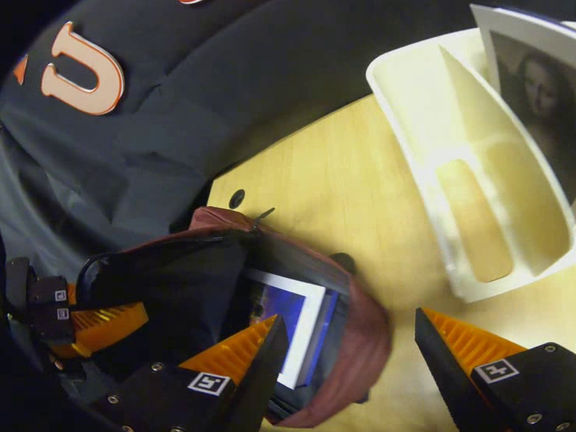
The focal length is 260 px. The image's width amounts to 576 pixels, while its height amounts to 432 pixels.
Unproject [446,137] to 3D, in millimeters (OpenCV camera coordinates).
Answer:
(196, -115, 259)

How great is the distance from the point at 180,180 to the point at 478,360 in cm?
73.2

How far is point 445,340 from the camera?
87 millimetres

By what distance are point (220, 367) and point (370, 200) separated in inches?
12.85

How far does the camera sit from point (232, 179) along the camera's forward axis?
2.121 feet

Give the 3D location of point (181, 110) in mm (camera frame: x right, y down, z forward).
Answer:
(-220, -228, 427)

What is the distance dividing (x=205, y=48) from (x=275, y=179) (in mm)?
333

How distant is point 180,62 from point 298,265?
1.332 feet

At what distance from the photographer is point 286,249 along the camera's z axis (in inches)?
13.33

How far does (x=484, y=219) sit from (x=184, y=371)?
1.045 feet

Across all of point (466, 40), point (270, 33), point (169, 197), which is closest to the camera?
point (466, 40)

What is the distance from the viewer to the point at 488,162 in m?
0.234

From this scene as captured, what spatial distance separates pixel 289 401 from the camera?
0.267 meters

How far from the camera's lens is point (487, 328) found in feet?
0.595

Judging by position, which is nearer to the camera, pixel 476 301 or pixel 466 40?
pixel 466 40

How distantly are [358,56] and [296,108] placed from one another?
0.169 m

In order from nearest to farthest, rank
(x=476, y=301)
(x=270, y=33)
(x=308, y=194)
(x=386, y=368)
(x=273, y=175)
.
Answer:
(x=476, y=301) → (x=386, y=368) → (x=270, y=33) → (x=308, y=194) → (x=273, y=175)

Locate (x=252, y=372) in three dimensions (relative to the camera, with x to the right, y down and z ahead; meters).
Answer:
(-0.019, 0.074, 0.087)

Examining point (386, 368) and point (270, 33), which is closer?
point (386, 368)

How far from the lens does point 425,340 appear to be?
0.107 m

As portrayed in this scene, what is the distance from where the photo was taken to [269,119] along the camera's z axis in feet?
1.578

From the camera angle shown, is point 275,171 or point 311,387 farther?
point 275,171

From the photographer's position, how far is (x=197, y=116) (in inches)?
17.56
